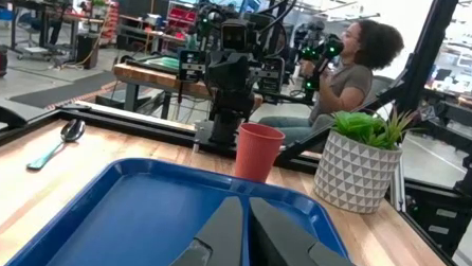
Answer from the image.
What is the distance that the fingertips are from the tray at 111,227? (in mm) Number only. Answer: 344
